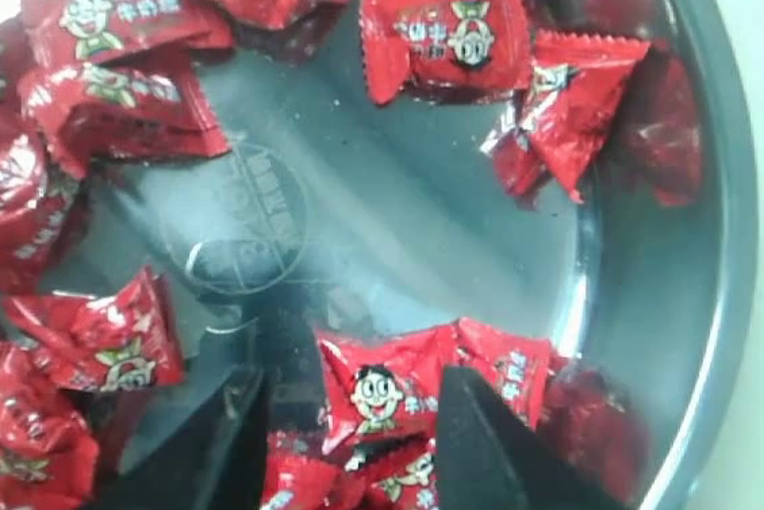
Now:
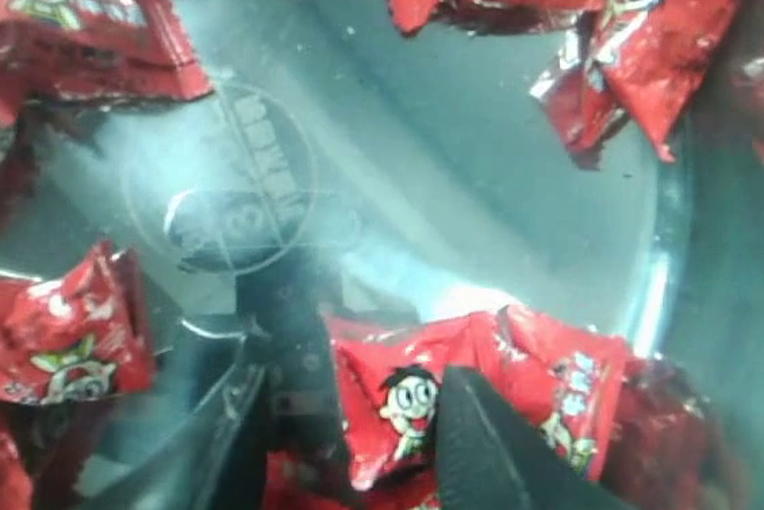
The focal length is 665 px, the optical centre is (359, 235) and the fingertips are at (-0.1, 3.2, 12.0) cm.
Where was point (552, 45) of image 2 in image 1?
[495, 112]
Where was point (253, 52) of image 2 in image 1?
[261, 119]
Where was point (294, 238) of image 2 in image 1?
[292, 264]
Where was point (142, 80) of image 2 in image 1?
[176, 142]
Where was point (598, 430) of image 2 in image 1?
[529, 410]
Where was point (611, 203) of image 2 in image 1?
[542, 236]
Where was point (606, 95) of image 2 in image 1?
[532, 153]
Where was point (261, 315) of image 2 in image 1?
[266, 326]
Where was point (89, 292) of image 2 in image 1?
[138, 305]
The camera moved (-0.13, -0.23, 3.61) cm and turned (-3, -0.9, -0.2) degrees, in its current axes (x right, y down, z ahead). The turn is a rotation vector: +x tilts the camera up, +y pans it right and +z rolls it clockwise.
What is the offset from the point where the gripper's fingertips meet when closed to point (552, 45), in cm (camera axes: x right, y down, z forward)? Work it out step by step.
In image 1: (495, 112)
Lens distortion: small
Without the rotation = (495, 112) rotated by (3, 0.9, 0.2) degrees = (508, 76)
Parallax in x = 508 - 552 = -44 px
Pixels from centre = 508 - 359 = 149 px
Depth = (focal length * move right - pixels from centre * move ahead) / parallax = (665 * (-0.13) - 149 * 3.61) / (-44) = (-86.45 - 537.89) / (-44) = -624.34 / (-44) = 14.2 cm
Right of the camera = (x - centre x) * depth / focal length = (552 - 359) * 14.2 / 665 = 4.1 cm
Down from the camera = (y - centre y) * depth / focal length = (45 - 235) * 14.2 / 665 = -4.1 cm
Offset = (right, down, depth) - fingertips = (4.1, -4.1, 14.2) - (-0.1, 3.2, 12.0) = (4.2, -7.3, 2.2) cm
Would the fingertips close on that exact spot? no
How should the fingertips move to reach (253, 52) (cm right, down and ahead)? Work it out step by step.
In image 1: (261, 119)
Lens distortion: small
Without the rotation = (261, 119) rotated by (3, 0.9, 0.2) degrees = (271, 83)
Parallax in y = 83 - 52 = 31 px
Pixels from centre = 83 - 235 = -152 px
Depth = (focal length * move down - pixels from centre * move ahead) / parallax = (665 * (-0.23) - (-152) * 3.61) / 31 = (-152.95 - (-548.72)) / 31 = 395.77 / 31 = 12.8 cm
Right of the camera = (x - centre x) * depth / focal length = (253 - 359) * 12.8 / 665 = -2.0 cm
Down from the camera = (y - centre y) * depth / focal length = (52 - 235) * 12.8 / 665 = -3.5 cm
Offset = (right, down, depth) - fingertips = (-2.0, -3.5, 12.8) - (-0.1, 3.2, 12.0) = (-1.9, -6.7, 0.8) cm
Would the fingertips close on that exact spot? no
